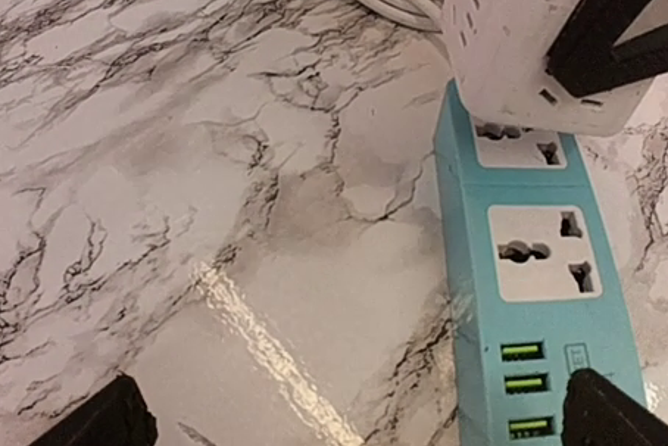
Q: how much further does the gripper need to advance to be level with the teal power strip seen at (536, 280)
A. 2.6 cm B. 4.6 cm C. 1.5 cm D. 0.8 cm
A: B. 4.6 cm
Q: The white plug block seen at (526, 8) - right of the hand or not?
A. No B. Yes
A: B. Yes
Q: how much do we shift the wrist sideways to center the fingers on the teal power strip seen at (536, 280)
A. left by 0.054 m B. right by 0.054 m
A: B. right by 0.054 m
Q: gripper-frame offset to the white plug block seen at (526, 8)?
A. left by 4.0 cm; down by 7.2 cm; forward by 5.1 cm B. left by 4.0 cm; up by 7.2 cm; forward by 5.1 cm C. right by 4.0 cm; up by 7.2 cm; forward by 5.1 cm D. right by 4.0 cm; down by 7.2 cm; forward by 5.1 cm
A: C. right by 4.0 cm; up by 7.2 cm; forward by 5.1 cm
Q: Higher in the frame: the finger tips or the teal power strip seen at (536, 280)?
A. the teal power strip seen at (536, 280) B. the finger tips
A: A. the teal power strip seen at (536, 280)
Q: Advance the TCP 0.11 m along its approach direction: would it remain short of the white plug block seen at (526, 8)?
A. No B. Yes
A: A. No
